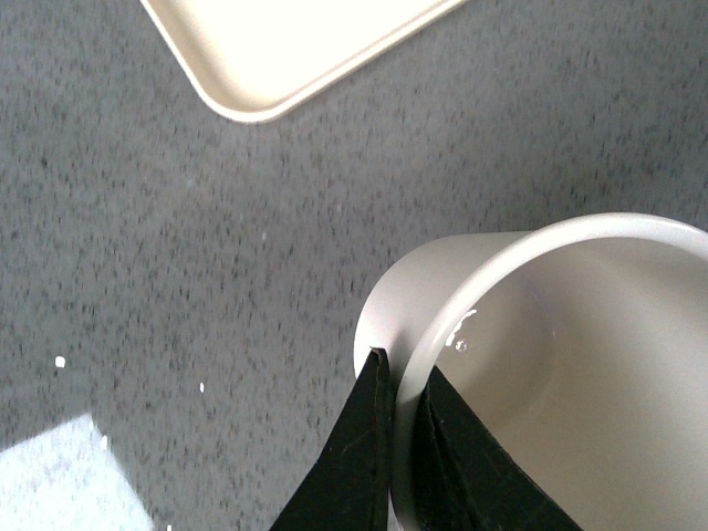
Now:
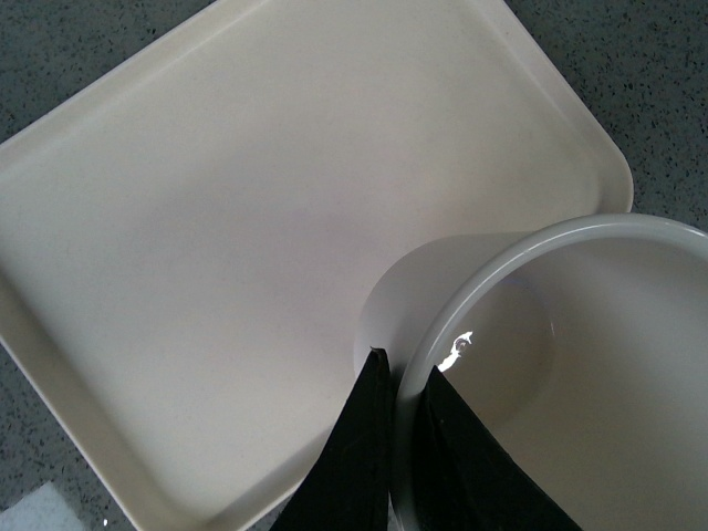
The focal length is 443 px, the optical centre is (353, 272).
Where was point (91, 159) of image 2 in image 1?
out of view
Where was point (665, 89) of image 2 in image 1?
out of view
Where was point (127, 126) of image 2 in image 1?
out of view
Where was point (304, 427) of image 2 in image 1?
[361, 38]
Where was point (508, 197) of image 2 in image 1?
out of view
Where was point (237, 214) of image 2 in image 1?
out of view
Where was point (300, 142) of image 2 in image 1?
out of view
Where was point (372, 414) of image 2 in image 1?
on the gripper
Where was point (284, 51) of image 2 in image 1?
out of view
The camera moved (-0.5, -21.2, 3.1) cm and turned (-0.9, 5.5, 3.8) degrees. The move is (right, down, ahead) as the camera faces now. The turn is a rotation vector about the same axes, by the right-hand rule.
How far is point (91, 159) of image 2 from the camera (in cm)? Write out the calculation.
Same point in image 1: out of view, so can't triangulate
Depth by eye ≈ 22.6 cm
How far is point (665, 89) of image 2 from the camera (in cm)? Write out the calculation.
Same point in image 1: out of view, so can't triangulate
Depth by eye ≈ 24.5 cm
